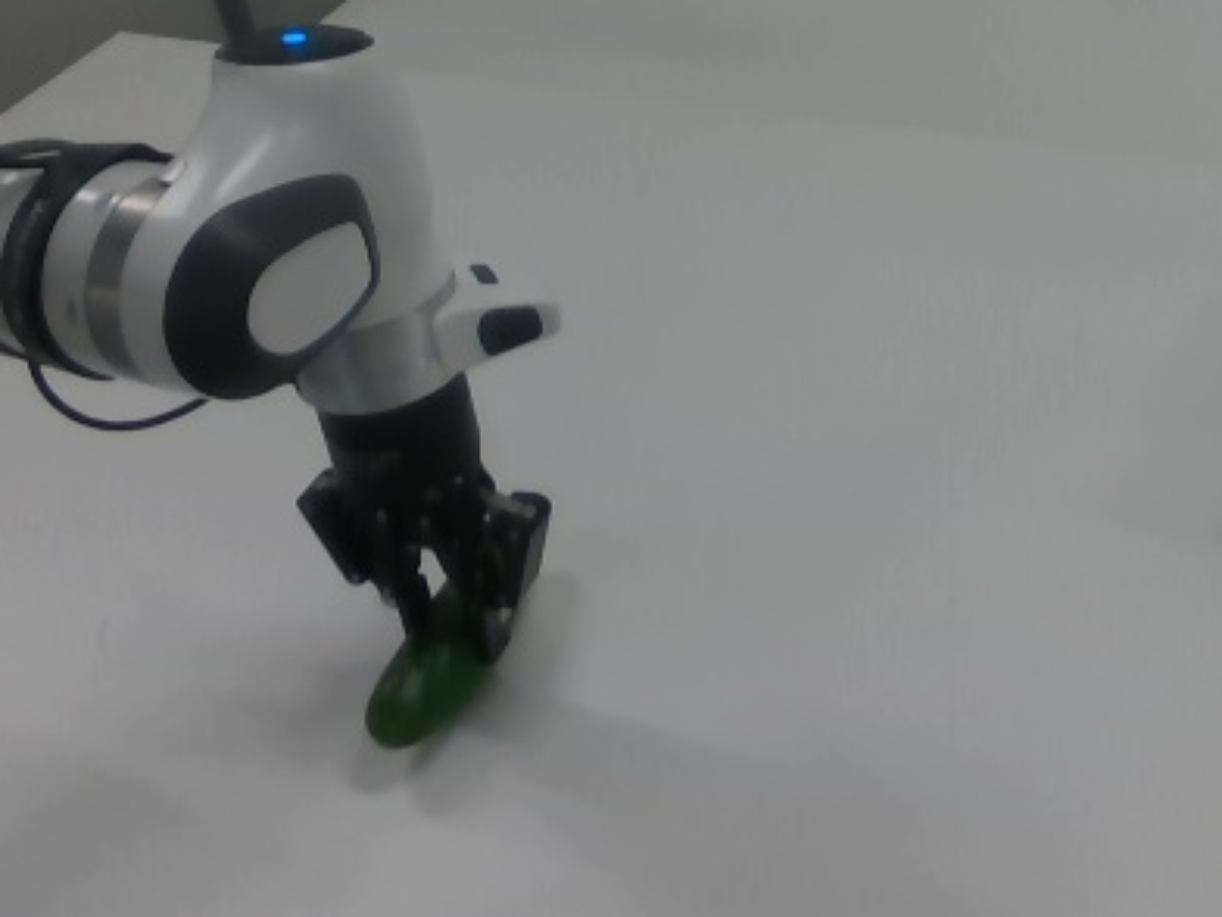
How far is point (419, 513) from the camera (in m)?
0.95
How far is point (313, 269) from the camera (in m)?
0.80
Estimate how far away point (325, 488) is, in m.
0.98
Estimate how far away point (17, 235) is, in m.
0.81
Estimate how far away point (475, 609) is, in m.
0.98
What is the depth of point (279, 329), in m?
0.79
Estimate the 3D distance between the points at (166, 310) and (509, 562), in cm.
25.8
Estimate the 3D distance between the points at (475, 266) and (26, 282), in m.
0.22
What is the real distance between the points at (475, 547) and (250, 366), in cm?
22.7
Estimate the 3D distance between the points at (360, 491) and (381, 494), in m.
0.01
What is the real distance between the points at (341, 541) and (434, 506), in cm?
7.2
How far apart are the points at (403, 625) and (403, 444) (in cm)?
14.8
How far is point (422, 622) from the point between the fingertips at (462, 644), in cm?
2.5
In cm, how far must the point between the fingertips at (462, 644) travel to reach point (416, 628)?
2.7
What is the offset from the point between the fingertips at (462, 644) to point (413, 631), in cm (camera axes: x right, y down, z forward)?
-2.6, -0.8, -0.7
